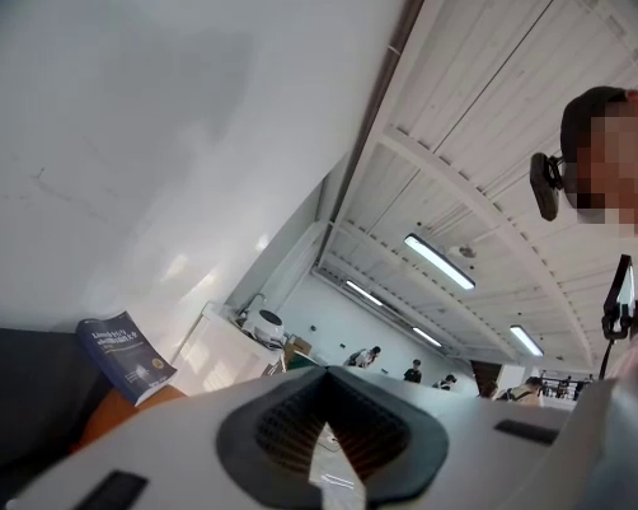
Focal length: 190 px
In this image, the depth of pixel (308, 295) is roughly 5580 mm.
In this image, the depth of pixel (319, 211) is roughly 2960 mm.
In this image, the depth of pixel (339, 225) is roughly 3242 mm.
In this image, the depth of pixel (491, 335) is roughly 3018 mm.
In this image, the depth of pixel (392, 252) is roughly 3297 mm.
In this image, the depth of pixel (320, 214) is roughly 3029 mm.
